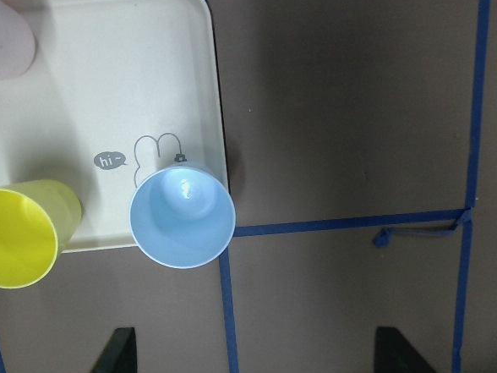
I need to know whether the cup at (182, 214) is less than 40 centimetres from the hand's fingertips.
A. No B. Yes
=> B
